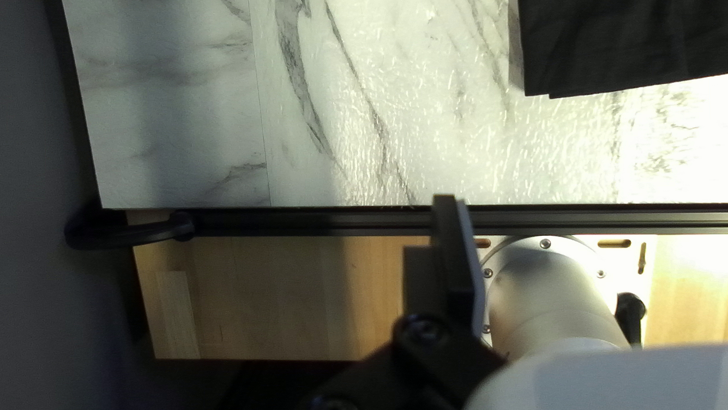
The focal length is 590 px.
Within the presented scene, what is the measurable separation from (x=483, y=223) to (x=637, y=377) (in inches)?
17.06

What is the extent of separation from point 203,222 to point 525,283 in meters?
0.282

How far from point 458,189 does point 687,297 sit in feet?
0.749

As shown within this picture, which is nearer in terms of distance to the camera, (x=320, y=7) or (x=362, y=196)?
(x=320, y=7)

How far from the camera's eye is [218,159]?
51.9 cm

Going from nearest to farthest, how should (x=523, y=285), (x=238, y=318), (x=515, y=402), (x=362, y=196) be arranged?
(x=515, y=402)
(x=523, y=285)
(x=362, y=196)
(x=238, y=318)

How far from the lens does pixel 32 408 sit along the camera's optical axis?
1.599ft

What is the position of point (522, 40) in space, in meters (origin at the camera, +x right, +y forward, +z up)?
(0.119, 0.443, 0.123)

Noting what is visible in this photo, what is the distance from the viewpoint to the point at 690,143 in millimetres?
464

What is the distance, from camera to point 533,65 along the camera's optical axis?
0.442 metres

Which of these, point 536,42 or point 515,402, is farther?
point 536,42

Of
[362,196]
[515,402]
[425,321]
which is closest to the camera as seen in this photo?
[515,402]

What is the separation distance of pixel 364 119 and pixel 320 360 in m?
0.244

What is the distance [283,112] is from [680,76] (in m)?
0.310

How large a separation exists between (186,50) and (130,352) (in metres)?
0.324

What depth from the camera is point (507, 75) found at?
0.467m

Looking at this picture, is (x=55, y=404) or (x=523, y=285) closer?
(x=523, y=285)

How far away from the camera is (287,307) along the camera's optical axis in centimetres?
56.7

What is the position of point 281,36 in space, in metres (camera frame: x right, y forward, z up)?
(-0.066, 0.480, 0.135)

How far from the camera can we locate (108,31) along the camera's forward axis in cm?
49.6

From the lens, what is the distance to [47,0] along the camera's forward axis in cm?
49.6

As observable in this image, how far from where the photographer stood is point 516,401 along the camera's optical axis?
0.232ft

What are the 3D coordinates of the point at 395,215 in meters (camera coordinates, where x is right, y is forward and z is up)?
(0.027, 0.507, -0.010)
